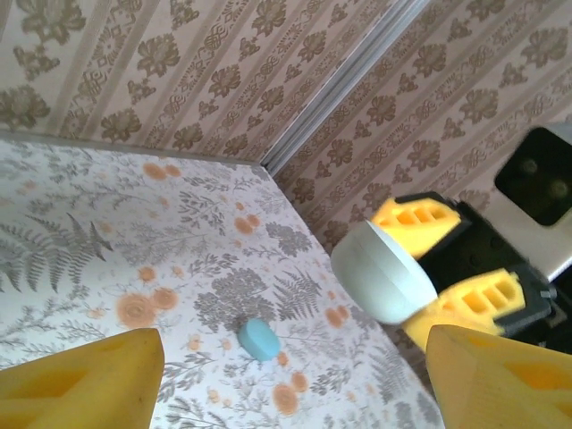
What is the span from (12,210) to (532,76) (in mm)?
825

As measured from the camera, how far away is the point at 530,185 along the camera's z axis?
0.18 m

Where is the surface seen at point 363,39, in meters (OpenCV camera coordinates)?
(0.163, -0.385, 0.760)

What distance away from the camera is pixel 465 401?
72 millimetres

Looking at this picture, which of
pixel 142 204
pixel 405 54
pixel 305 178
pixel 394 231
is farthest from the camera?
pixel 305 178

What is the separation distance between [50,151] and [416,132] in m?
0.66

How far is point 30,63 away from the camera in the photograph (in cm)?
42.2

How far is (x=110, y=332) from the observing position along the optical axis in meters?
0.36

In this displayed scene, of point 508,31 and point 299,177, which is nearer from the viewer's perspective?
point 508,31

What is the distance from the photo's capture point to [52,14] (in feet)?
1.30

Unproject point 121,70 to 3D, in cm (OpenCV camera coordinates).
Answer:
(-24.1, -20.8, 49.5)

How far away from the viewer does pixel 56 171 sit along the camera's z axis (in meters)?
0.45

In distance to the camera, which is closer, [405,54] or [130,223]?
[130,223]

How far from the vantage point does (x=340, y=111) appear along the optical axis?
833 mm

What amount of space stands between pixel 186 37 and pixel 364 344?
0.60 metres

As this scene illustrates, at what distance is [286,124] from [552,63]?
1.762 ft

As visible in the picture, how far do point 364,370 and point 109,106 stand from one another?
0.60 m

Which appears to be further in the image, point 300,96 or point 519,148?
point 300,96

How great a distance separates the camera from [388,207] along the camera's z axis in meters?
0.18

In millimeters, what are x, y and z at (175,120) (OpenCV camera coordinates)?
(-207, -173, 634)

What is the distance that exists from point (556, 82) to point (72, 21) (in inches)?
29.76

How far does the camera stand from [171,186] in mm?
588

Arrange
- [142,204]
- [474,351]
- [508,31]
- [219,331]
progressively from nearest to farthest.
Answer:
1. [474,351]
2. [219,331]
3. [142,204]
4. [508,31]
